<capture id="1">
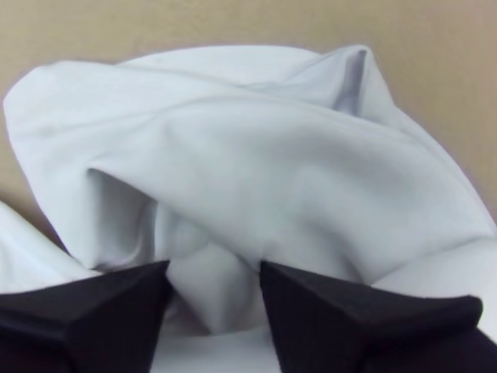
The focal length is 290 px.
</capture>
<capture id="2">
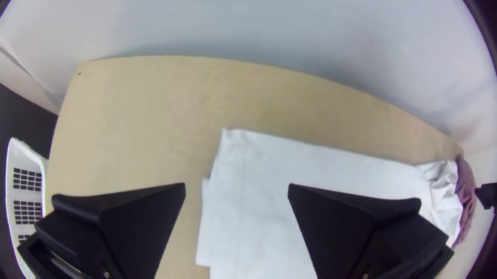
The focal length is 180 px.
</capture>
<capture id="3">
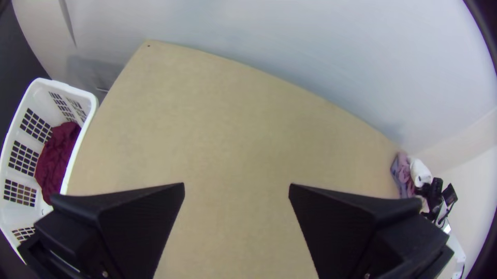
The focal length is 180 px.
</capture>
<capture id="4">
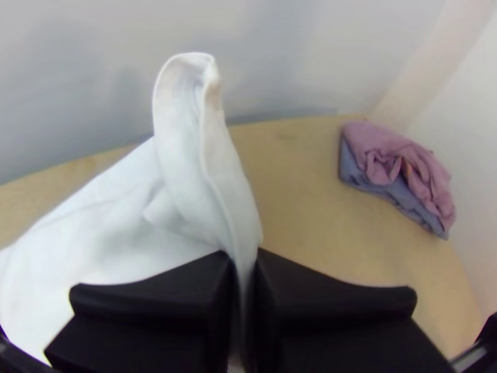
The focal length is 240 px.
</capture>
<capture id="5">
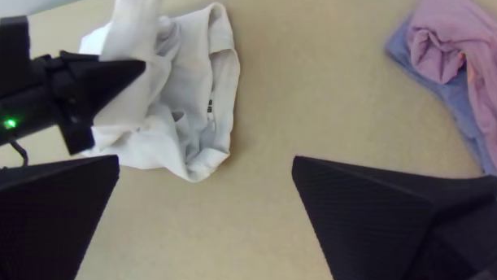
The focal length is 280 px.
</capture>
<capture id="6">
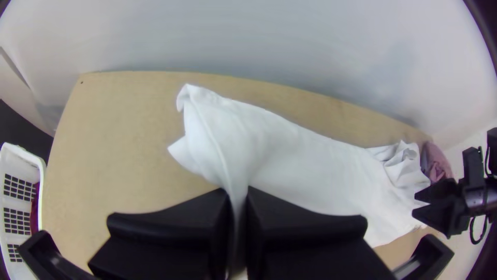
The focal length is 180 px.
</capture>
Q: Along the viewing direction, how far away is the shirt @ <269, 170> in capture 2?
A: Around 20.3 cm
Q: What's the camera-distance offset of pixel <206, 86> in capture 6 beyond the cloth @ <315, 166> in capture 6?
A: Around 4.9 cm
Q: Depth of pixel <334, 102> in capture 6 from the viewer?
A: Around 33.2 cm
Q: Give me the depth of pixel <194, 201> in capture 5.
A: Around 36.6 cm
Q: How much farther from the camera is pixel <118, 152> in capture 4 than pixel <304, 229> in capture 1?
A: 12.9 cm
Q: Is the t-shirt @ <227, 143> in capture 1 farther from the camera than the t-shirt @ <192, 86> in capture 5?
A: Nope
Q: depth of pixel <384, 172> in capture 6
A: Around 26.9 cm
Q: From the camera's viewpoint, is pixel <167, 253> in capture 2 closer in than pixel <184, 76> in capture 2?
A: Yep
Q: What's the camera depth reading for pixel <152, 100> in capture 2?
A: Around 22.2 cm
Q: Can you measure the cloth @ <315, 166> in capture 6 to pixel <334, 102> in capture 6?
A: Around 16.6 cm
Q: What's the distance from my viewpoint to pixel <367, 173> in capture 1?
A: Around 14.3 cm
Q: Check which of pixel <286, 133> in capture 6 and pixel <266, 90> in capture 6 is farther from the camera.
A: Pixel <266, 90> in capture 6
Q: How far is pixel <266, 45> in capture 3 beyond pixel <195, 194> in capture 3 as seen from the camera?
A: Around 8.9 cm
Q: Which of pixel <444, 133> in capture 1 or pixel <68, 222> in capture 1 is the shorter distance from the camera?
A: Pixel <68, 222> in capture 1
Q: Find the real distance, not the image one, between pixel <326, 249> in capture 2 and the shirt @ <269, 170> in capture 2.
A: Around 14.4 cm
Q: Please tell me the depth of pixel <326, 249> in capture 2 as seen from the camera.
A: Around 6.0 cm
